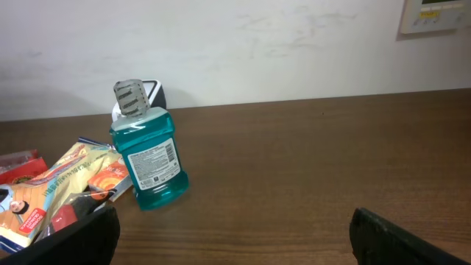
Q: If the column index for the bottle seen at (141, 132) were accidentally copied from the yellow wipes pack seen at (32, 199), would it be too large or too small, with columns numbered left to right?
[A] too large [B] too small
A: [B] too small
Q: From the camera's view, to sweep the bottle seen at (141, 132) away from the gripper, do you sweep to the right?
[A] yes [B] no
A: [B] no
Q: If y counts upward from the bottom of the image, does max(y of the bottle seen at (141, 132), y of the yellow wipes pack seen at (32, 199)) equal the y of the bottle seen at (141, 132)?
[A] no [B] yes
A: [B] yes
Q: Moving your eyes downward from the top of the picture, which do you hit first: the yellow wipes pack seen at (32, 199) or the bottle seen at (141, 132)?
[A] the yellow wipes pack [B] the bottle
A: [B] the bottle
